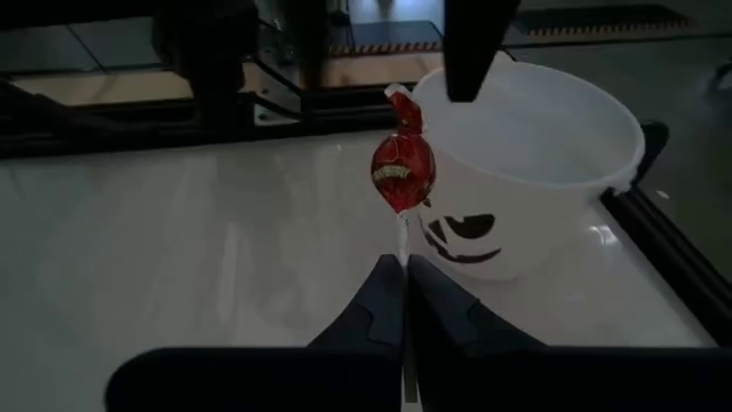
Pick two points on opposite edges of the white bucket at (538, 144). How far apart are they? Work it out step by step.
Physical size ≈ 15.9 cm
Edges: (525, 63), (535, 265)
Apparent size = √((535 − 525)² + (265 − 63)²) = 202 px
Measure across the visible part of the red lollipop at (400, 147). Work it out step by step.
Physical size ≈ 1.6 cm
Edges: (375, 155), (424, 141)
Apparent size = √((424 − 375)² + (155 − 141)²) = 51 px
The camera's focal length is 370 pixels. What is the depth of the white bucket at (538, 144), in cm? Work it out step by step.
Distance = focal length × physical size / apparent size = 370 × 15.9 / 202 = 29.1 cm
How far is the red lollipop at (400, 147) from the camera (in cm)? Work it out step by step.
Distance = focal length × physical size / apparent size = 370 × 1.6 / 51 = 11.6 cm
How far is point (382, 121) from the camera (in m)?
0.435
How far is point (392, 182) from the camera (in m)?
0.114
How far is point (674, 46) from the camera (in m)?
2.618
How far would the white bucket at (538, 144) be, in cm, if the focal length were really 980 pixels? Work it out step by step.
Distance = focal length × physical size / apparent size = 980 × 15.9 / 202 = 77.1 cm
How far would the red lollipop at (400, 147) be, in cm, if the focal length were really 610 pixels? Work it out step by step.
Distance = focal length × physical size / apparent size = 610 × 1.6 / 51 = 19.1 cm
